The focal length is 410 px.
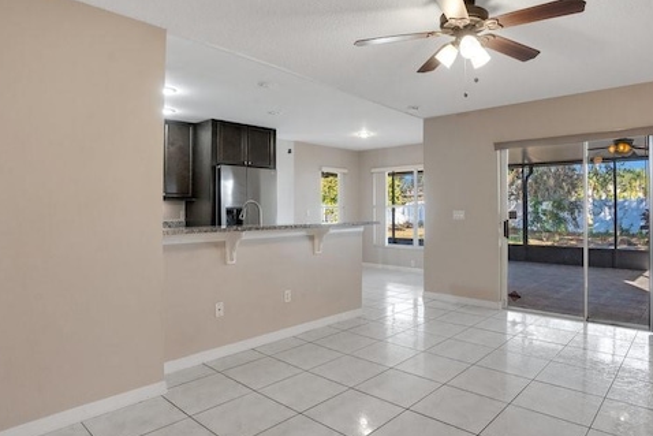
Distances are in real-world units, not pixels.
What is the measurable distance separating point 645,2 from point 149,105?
3.22m

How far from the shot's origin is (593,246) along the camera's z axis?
7.26 m

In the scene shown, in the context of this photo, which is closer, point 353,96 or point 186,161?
point 353,96

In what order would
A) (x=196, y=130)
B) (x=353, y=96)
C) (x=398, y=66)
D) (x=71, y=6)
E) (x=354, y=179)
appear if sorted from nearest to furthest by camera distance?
(x=71, y=6) < (x=398, y=66) < (x=353, y=96) < (x=196, y=130) < (x=354, y=179)

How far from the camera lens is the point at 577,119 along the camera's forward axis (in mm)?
4209

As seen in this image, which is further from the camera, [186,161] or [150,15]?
[186,161]

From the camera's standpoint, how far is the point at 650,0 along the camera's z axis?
224 centimetres

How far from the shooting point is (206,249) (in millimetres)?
3433

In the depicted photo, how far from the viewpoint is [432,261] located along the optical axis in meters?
5.55

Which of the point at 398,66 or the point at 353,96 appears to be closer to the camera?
the point at 398,66

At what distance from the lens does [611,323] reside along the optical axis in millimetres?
4182

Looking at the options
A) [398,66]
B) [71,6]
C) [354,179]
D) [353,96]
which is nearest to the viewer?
[71,6]

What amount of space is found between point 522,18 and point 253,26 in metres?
1.77

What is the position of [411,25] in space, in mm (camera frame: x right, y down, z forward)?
(589, -1324, 2704)

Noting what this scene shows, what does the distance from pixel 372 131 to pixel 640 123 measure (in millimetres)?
3970

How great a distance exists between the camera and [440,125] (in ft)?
17.8

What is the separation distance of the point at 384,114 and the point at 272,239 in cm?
272

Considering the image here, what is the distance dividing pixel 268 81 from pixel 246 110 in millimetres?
1389

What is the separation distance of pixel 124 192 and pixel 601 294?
6.01 metres

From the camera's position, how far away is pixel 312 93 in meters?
4.73

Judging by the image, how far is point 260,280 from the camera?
3.82 metres

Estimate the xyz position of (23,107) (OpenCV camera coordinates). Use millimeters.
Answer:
(-1653, -617, 2412)

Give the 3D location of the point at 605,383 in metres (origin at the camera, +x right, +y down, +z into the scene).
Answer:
(1.99, 1.17, 2.77)
